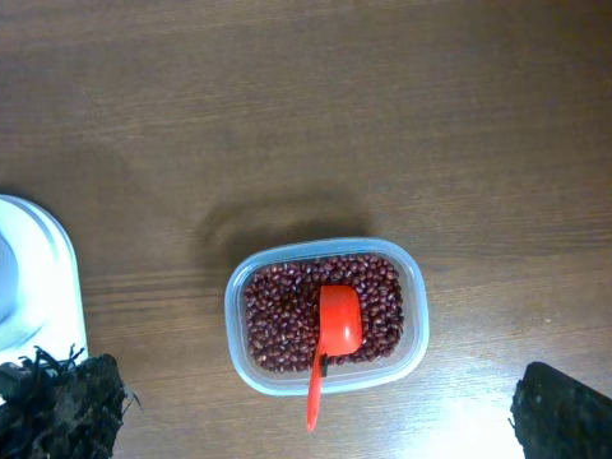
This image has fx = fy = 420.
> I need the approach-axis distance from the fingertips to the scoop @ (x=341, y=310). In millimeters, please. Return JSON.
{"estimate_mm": 203}
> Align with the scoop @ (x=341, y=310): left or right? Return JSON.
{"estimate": "right"}
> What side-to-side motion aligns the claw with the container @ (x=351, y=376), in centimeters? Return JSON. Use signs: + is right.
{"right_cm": 2.1}
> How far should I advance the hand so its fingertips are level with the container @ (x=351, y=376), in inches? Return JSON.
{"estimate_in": 7.1}
